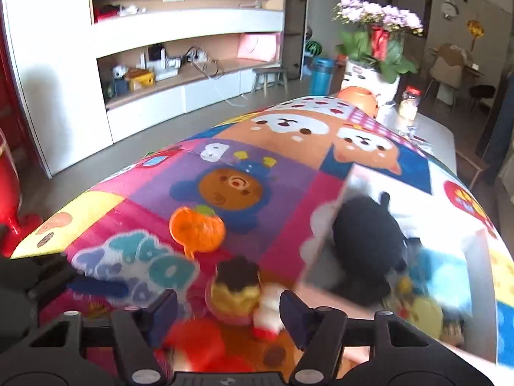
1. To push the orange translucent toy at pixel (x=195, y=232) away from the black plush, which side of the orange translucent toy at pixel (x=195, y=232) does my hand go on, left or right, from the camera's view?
right
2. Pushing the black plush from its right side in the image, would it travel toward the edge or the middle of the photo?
the middle
